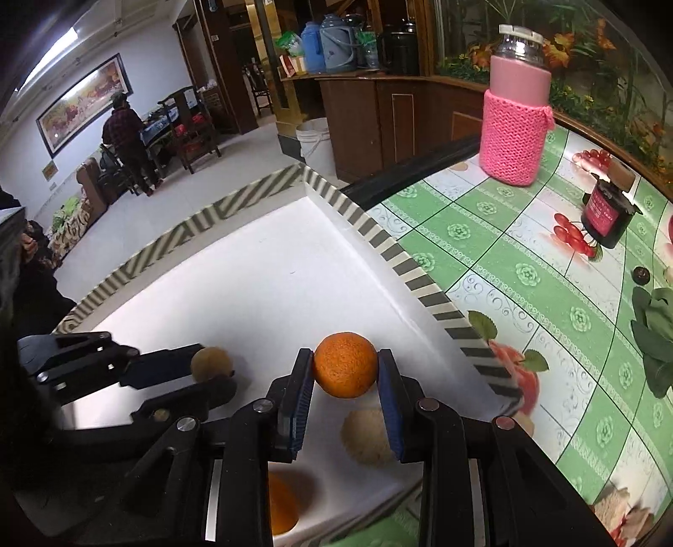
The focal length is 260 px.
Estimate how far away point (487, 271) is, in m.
0.173
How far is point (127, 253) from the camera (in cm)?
166.2
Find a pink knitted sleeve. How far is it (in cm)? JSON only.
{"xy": [512, 128], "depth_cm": 18.0}
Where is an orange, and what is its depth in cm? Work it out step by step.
Location: (344, 359)
Edges: (345, 332), (345, 398)
Apparent size = 398 - 332 = 66 px
True size ~ 3.0 cm
Distance = focal length * true size / apparent size = 260 * 3.0 / 66 = 11.8 cm
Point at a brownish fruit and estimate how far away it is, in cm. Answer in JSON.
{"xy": [211, 361], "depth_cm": 12.3}
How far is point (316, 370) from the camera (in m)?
0.115
